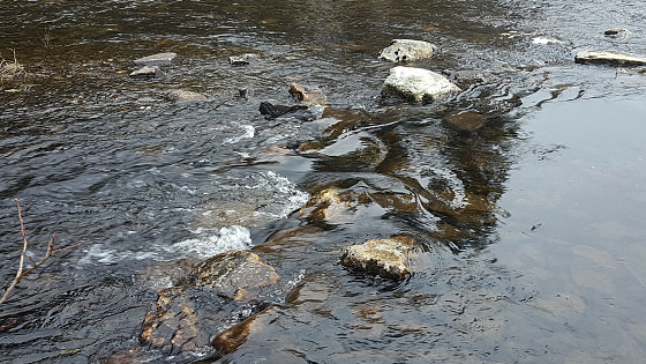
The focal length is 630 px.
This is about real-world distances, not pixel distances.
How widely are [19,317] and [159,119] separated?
397cm

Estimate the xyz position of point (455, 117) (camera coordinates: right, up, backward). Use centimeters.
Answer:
(178, 87, -847)

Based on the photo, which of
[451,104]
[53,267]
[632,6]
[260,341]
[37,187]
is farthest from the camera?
[632,6]

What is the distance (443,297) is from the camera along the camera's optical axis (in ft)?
17.0

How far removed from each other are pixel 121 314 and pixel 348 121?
4289 mm

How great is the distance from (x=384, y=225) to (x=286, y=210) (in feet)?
3.40

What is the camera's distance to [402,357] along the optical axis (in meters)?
4.56

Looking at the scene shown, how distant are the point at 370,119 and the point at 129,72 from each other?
4211 millimetres

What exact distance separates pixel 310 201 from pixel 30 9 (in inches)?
394

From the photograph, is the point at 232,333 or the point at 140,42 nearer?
the point at 232,333

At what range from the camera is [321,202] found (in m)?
6.41

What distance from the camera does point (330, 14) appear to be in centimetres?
1318

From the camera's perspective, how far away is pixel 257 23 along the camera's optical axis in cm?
1273

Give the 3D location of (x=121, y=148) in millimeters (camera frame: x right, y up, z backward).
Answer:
(-2431, 404, -7600)

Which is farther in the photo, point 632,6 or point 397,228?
point 632,6

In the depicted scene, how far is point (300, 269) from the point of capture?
18.0 feet

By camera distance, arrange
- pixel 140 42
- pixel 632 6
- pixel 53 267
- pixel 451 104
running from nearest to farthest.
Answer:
pixel 53 267
pixel 451 104
pixel 140 42
pixel 632 6

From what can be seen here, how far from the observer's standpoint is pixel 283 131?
8121mm

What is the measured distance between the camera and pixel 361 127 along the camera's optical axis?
26.8 ft

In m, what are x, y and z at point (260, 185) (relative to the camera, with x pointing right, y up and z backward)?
(-0.68, -0.04, -6.87)

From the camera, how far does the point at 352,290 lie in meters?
5.22

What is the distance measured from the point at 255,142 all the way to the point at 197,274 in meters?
2.80

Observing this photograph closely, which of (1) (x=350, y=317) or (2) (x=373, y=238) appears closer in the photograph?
(1) (x=350, y=317)
